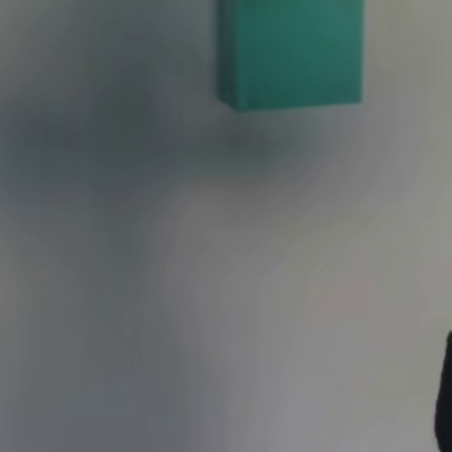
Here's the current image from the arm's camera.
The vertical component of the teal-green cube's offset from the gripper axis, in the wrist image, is 1.6 inches up.
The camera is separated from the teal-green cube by 8.0 inches.
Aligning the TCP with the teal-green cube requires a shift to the right.
